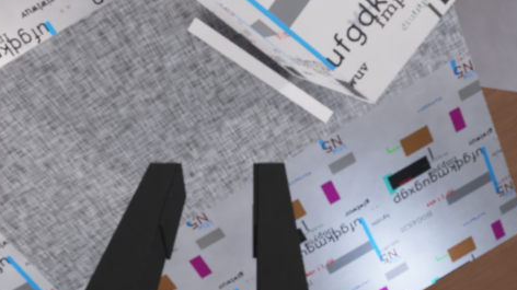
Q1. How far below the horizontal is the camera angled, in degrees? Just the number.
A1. 72

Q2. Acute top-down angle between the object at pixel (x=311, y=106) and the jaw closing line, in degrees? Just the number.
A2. 33

